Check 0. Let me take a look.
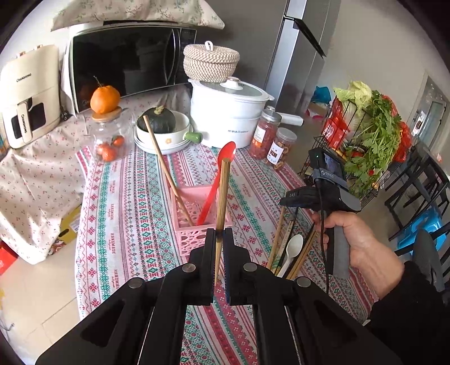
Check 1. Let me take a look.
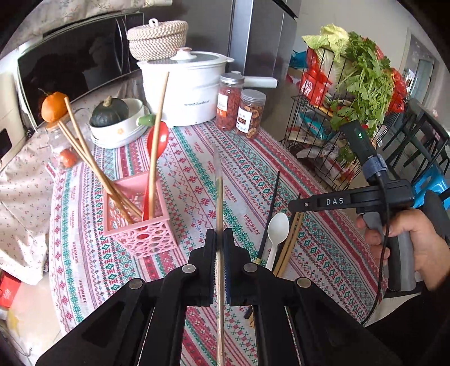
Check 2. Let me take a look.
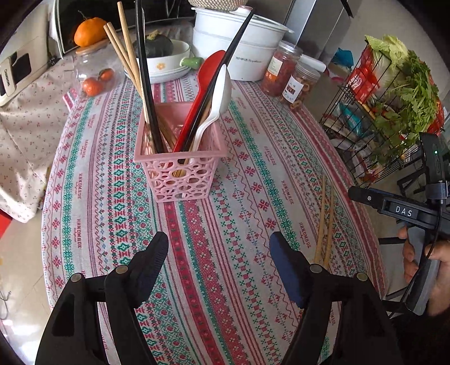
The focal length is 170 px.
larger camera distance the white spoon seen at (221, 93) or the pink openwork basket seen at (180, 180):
pink openwork basket
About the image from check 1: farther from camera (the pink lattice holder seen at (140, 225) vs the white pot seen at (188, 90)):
white pot
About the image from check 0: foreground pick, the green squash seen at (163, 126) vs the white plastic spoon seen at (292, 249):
white plastic spoon
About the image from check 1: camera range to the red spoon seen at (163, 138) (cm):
20.4
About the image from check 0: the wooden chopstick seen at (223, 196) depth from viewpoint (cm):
12.6
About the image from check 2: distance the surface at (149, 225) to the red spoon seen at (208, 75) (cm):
18.7
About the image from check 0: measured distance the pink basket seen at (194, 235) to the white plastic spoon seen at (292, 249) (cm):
21.3
